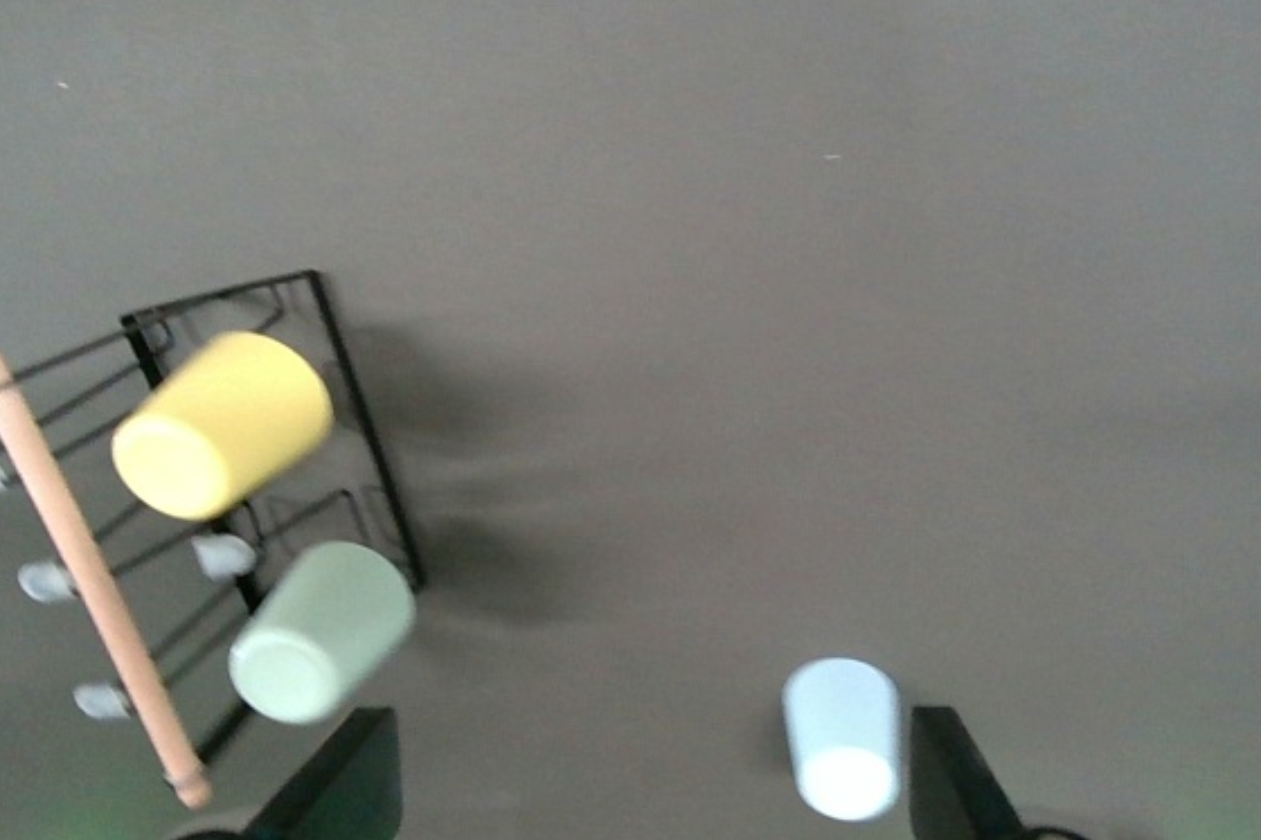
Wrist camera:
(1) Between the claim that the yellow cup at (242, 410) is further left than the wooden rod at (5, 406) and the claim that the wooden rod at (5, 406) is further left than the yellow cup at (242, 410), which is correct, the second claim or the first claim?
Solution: the second claim
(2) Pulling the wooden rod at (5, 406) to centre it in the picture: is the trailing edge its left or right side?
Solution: left
